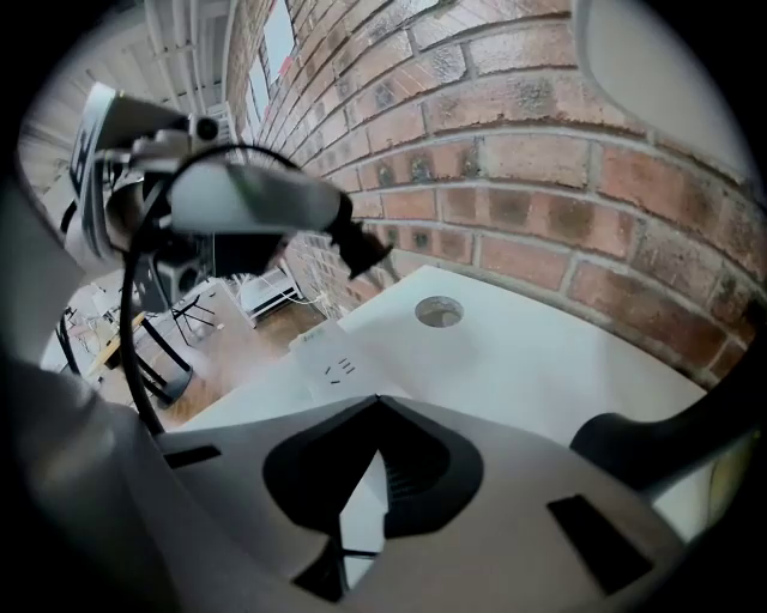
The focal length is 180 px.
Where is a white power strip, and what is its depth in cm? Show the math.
Pixel: (337, 371)
Edge pixels: (318, 400), (364, 354)
Apparent size = √((364 − 318)² + (400 − 354)²) = 65 px
Physical size ≈ 5.0 cm
Distance from the camera = focal length × physical size / apparent size = 180 × 5.0 / 65 = 13.8 cm
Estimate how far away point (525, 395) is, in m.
0.11
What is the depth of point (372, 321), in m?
0.22
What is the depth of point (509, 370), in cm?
13.2
